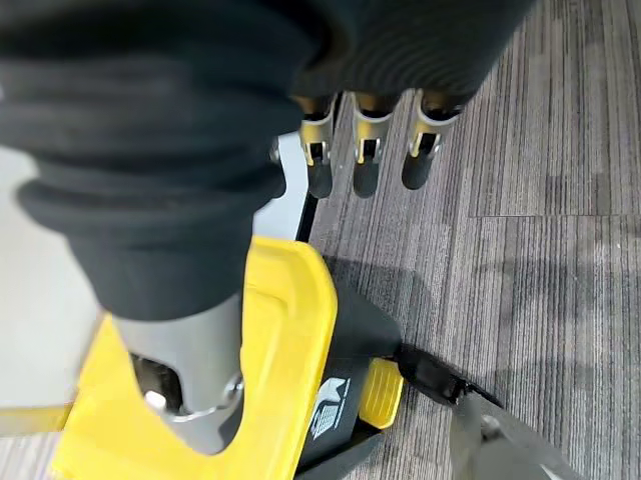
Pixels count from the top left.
<question>Between pixel (530,15) and pixel (526,269), which is nearer the lens?</question>
<answer>pixel (526,269)</answer>
<question>Let me know whether pixel (108,323) is farther from the camera than 0.9 metres.</question>
<answer>no</answer>
<question>Pixel (600,458) and pixel (551,321): distance in metres?</question>
<answer>0.208 metres</answer>
<question>quick check: pixel (294,408) or pixel (551,321) closer to cam?</question>
<answer>pixel (294,408)</answer>
